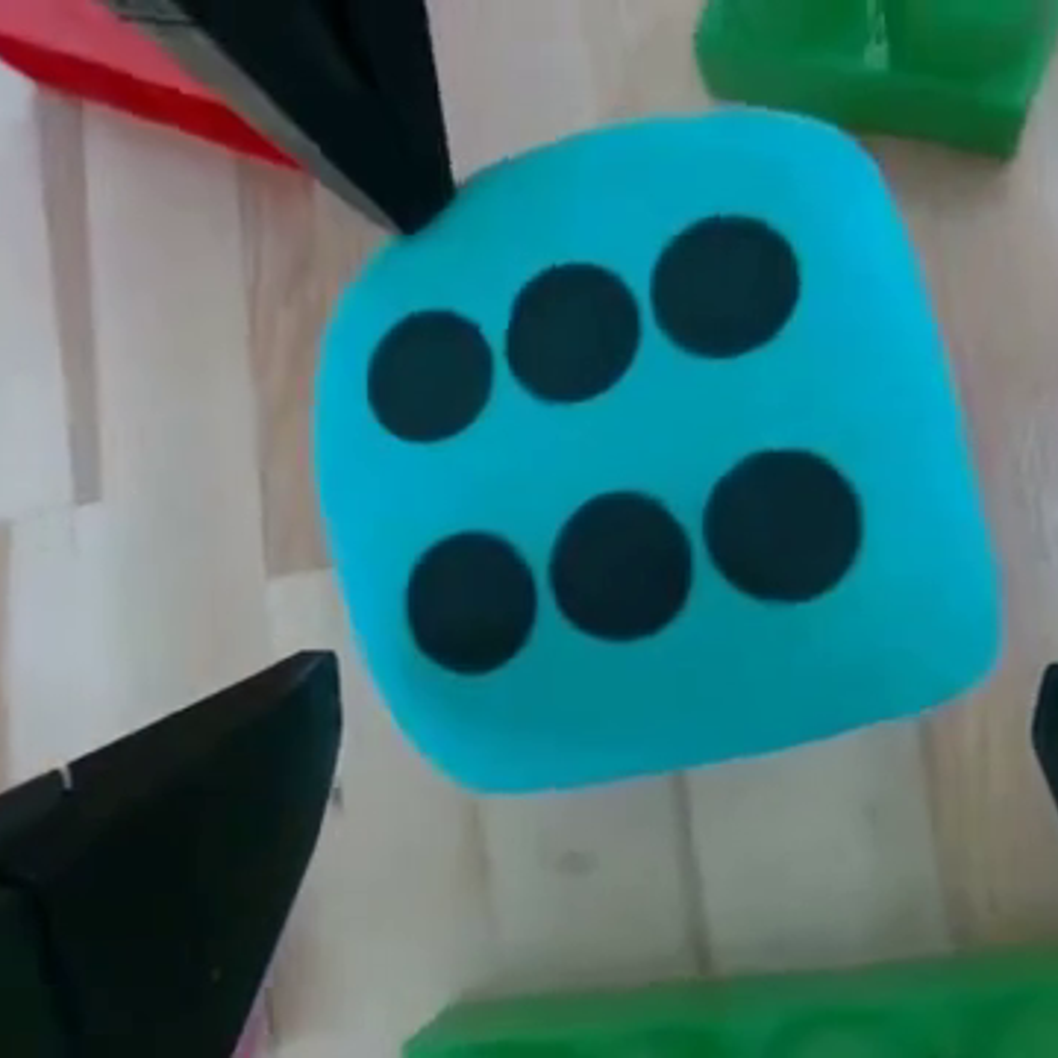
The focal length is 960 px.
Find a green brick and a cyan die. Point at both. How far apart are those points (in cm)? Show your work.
Green brick: at (906, 69), depth ≈ 16.7 cm
Cyan die: at (650, 504), depth ≈ 10.8 cm
Difference in the image plane ≈ 9.2 cm
Depth difference = 16.7 - 10.8 = 5.9 cm
Distance = sqrt(difference in the image plane^2 + depth difference^2) = sqrt(9.2^2 + 5.9^2) = 10.9 cm
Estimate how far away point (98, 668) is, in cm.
22.5
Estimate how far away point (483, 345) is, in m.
0.12
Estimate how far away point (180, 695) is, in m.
0.22
